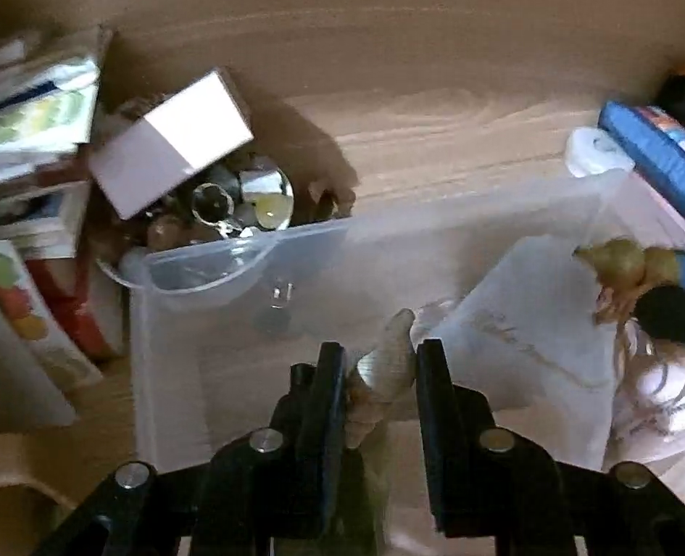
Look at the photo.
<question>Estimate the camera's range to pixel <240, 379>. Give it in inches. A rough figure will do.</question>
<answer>It's roughly 9 inches from the lens.</answer>
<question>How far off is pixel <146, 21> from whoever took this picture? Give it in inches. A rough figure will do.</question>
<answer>It's roughly 7 inches from the lens.</answer>
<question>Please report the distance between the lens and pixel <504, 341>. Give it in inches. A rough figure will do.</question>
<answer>Approximately 7 inches.</answer>
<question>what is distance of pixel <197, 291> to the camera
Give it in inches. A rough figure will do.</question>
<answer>Maybe 8 inches.</answer>
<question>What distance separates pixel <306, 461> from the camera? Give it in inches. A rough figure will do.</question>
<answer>I'd say 3 inches.</answer>
